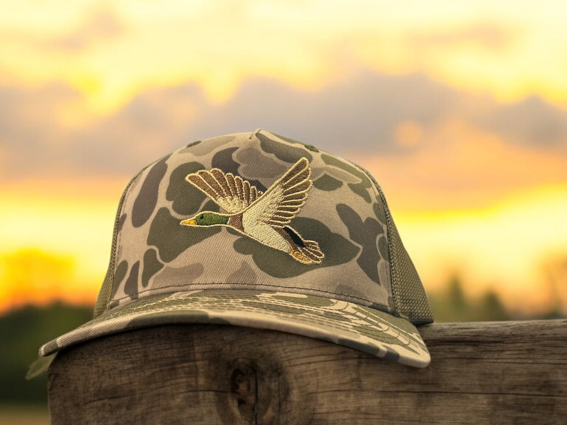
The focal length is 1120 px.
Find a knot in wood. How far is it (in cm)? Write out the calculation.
Location: (245, 388)
Edges: (241, 361), (248, 420)
Size in pixels = √((248 − 241)² + (420 − 361)²) = 59 px
Physical size ≈ 2.9 cm
Distance from the camera = focal length × physical size / size in pixels = 1120 × 2.9 / 59 = 55.1 cm
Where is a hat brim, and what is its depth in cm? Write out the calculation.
Location: (264, 316)
Edges: (44, 345), (417, 331)
Size in pixels = √((417 − 44)² + (345 − 331)²) = 373 px
Physical size ≈ 18.3 cm
Distance from the camera = focal length × physical size / size in pixels = 1120 × 18.3 / 373 = 54.9 cm
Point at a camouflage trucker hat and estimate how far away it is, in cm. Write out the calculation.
Location: (262, 249)
Edges: (113, 233), (413, 267)
Size in pixels = √((413 − 113)² + (267 − 233)²) = 302 px
Physical size ≈ 16.3 cm
Distance from the camera = focal length × physical size / size in pixels = 1120 × 16.3 / 302 = 60.5 cm
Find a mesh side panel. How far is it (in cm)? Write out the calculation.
Location: (407, 281)
Edges: (385, 209), (419, 324)
Size in pixels = √((419 − 385)² + (324 − 209)²) = 120 px
Physical size ≈ 6.7 cm
Distance from the camera = focal length × physical size / size in pixels = 1120 × 6.7 / 120 = 62.5 cm
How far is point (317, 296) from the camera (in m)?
0.58
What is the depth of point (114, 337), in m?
0.56
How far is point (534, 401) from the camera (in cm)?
55.0
